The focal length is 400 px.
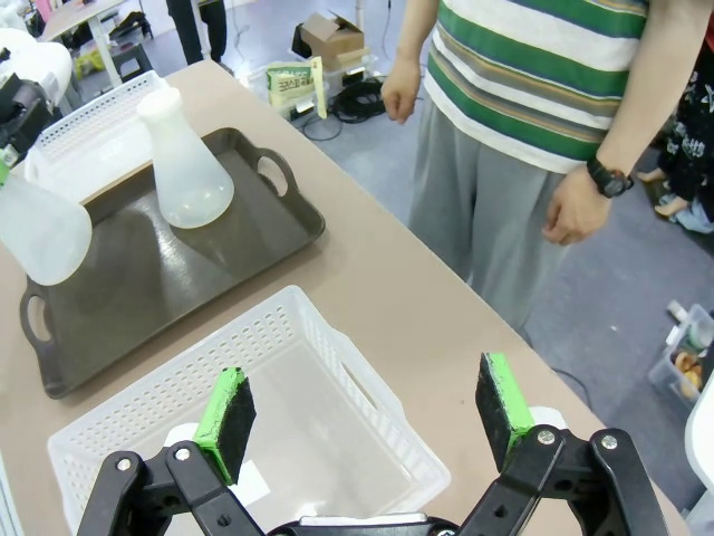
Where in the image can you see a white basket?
[336,370]

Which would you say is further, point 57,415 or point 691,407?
point 691,407

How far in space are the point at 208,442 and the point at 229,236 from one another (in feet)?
1.387

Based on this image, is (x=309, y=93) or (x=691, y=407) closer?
(x=691, y=407)

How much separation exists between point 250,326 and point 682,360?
147.6 centimetres

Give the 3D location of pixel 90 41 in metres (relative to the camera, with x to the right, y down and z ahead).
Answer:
(-2.871, -2.529, 3.136)

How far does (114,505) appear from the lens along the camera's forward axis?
66 mm

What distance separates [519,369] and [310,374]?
0.209m

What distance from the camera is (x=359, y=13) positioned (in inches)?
81.06

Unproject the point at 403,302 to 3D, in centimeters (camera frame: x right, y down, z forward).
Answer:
(4.9, 2.7, 43.0)

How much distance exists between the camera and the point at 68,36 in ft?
10.350

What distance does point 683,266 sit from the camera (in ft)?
4.602

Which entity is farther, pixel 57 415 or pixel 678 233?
pixel 678 233

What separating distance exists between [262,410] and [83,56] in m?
4.156

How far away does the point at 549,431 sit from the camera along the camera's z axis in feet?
0.286

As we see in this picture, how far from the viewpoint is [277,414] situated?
36.4cm

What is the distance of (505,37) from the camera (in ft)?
1.352

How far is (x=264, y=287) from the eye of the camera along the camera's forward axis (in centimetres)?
44.7
